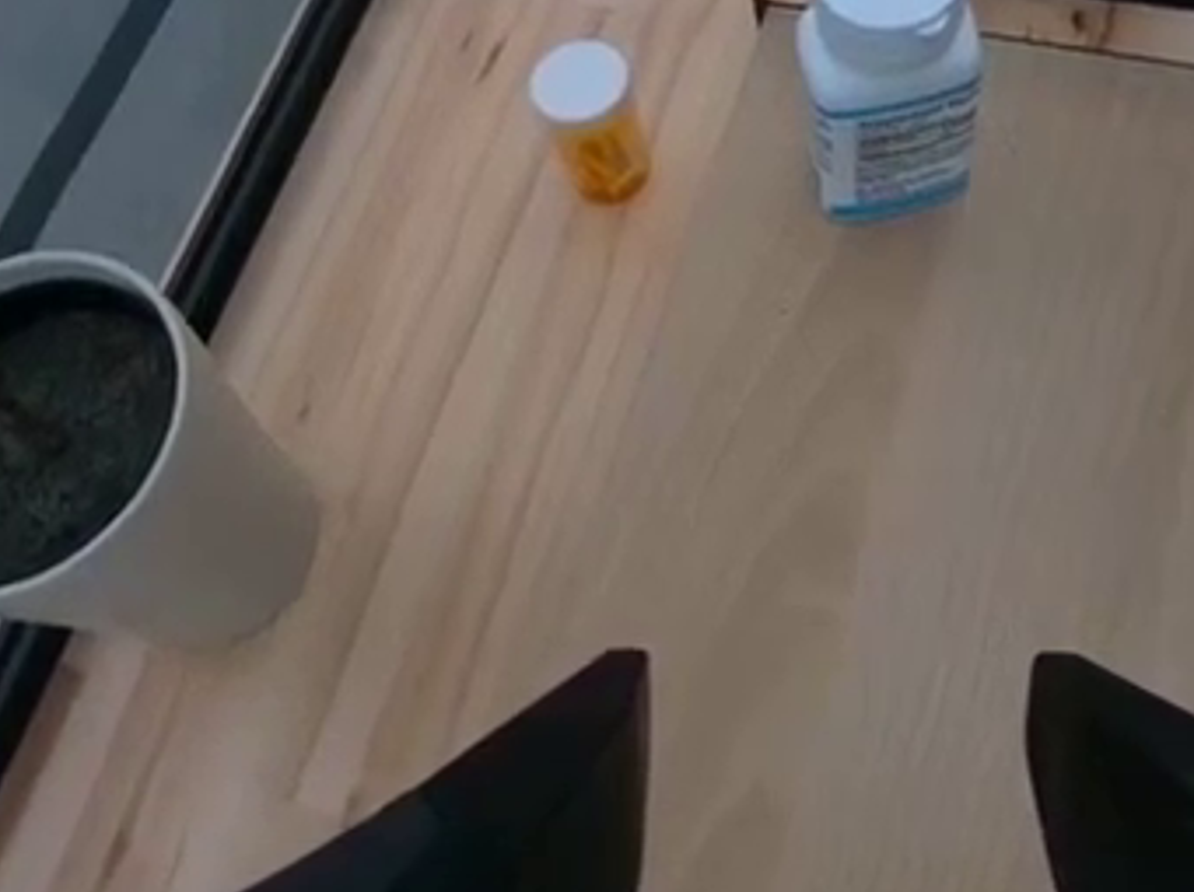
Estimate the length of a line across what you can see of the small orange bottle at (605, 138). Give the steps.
Physical size ~ 7.2 cm
Opposite edges: (563, 48), (632, 194)
Size in the image = sqrt((632 - 563)**2 + (194 - 48)**2) = 161 px
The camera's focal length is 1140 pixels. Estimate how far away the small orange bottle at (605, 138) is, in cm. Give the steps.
Distance = focal length * physical size / size in the image = 1140 * 7.2 / 161 = 51.0 cm
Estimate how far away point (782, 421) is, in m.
0.34
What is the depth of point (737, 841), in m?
0.30
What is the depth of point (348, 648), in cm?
49.0
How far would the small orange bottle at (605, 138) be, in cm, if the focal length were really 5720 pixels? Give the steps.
Distance = focal length * physical size / size in the image = 5720 * 7.2 / 161 = 255.8 cm
